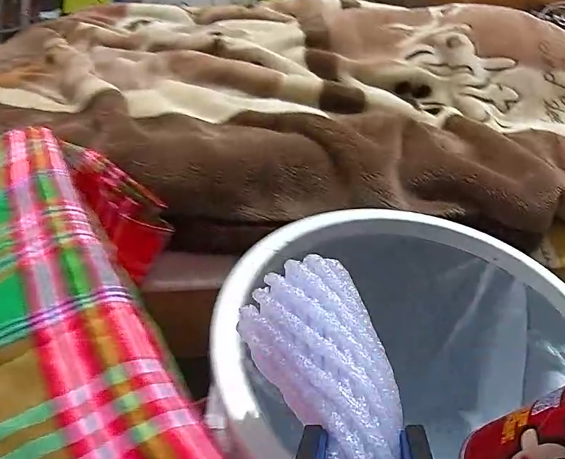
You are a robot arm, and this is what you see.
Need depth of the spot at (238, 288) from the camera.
22.4 cm.
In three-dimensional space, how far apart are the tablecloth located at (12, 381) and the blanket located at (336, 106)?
65.0 cm.
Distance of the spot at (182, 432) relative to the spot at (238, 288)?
8.3 cm.
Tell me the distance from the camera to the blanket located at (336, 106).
72.3 cm.
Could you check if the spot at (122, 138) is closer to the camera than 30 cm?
Nope.
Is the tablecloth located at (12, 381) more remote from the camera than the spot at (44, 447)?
Yep.
